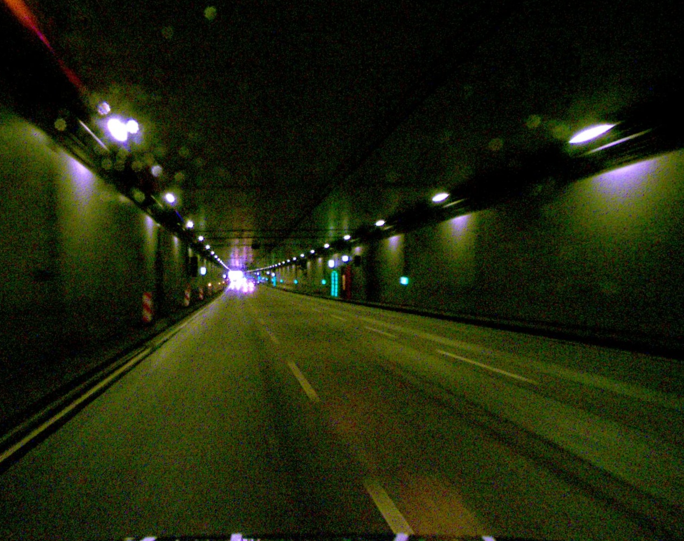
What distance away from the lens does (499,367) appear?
10847mm

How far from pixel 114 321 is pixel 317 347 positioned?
564 cm

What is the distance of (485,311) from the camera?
19.3 meters

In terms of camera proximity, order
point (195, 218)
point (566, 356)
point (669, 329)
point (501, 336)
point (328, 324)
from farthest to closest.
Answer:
point (195, 218) → point (328, 324) → point (501, 336) → point (566, 356) → point (669, 329)

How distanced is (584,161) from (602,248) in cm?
242

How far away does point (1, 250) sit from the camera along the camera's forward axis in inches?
249

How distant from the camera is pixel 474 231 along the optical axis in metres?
20.4

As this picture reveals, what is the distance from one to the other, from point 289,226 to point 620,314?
1831 cm

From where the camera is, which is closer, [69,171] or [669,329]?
[69,171]

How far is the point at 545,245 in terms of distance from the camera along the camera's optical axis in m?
16.1

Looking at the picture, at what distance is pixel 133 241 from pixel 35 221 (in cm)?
774

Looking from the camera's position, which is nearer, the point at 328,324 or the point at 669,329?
the point at 669,329

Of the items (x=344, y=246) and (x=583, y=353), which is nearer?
(x=583, y=353)

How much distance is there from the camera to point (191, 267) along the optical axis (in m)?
34.1

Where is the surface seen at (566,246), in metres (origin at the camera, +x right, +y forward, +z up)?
(5.89, 15.10, 0.63)

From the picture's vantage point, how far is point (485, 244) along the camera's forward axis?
64.2 feet

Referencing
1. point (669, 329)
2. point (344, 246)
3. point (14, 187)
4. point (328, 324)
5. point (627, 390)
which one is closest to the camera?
point (14, 187)

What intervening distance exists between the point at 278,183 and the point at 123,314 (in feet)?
21.9

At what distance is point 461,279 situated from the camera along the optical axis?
21.4 meters

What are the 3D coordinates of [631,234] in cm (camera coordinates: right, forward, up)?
(637, 1297, 79)

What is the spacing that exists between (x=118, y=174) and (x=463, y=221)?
13889 millimetres

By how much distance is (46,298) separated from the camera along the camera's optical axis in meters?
8.00

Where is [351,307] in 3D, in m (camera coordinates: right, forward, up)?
(0.36, 34.65, -2.55)
